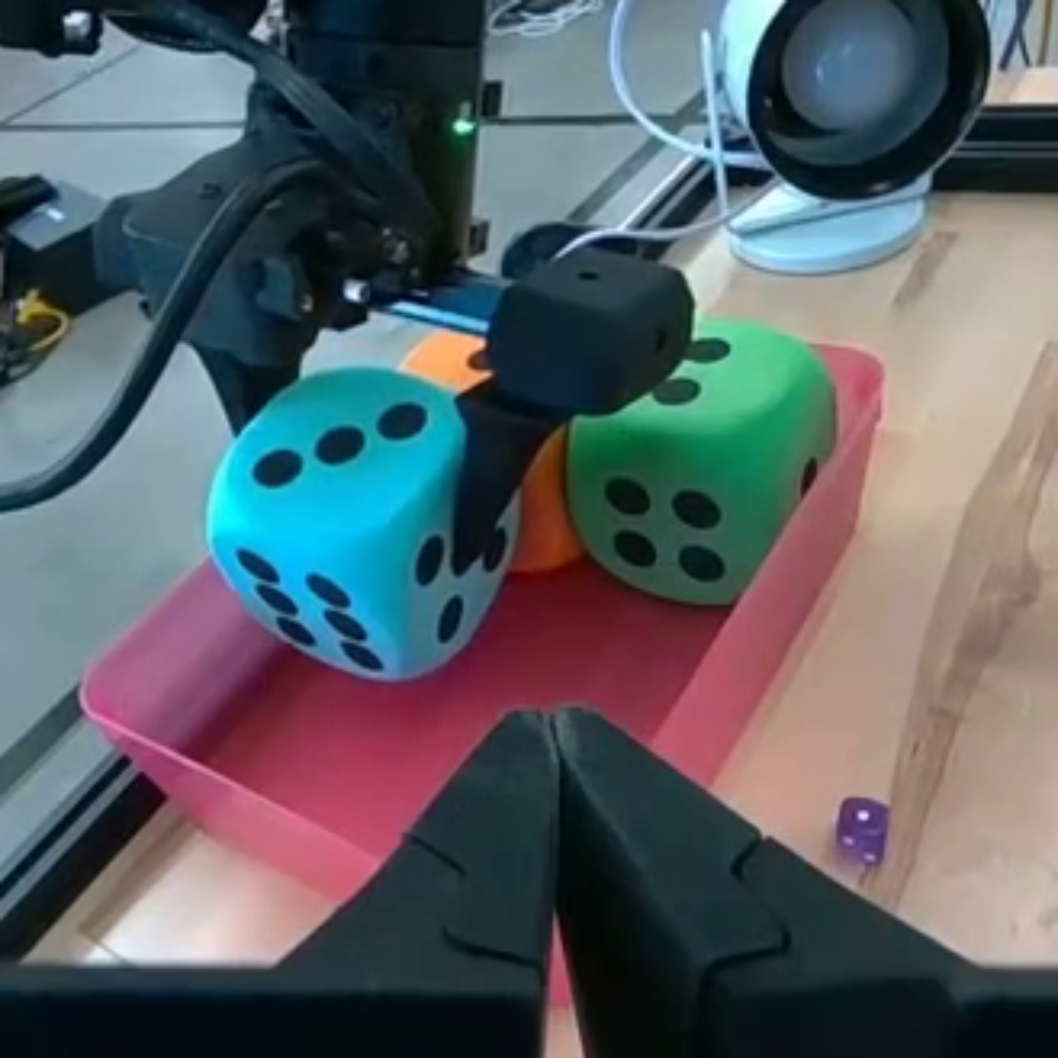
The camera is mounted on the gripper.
The orange die at (557,541) is the target; the vertical direction the pink tray at (300,757) needs to travel in the image is up.
Relative to the green die at (693,467), the teal die at (329,522) is on the left in the image.
Since the green die at (693,467) won't move, the pink tray at (300,757) must go to the right in the image to meet it.
direction to move the teal die at (329,522) to reach the orange die at (557,541), left or right: right
Sliding the pink tray at (300,757) over to the green die at (693,467) would move it in the image in this vertical direction: up.
Sliding the teal die at (329,522) over to the pink tray at (300,757) would move it in the image in this vertical direction: down.
